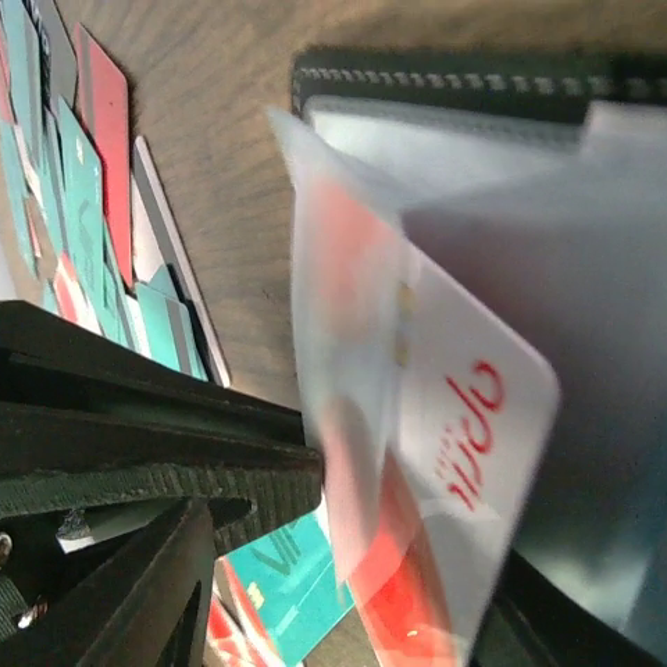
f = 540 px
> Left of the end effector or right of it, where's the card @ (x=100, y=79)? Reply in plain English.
Compared with the jaws, the card @ (x=100, y=79) is off to the left.
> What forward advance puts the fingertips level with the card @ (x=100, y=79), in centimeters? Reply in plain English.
Along the tool axis, the card @ (x=100, y=79) sits beyond the tool tip by 13.5 cm.
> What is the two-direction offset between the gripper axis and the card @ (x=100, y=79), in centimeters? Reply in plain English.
To line the gripper up with the card @ (x=100, y=79) in its own frame, it should move 7.7 cm to the left and 7.2 cm up.
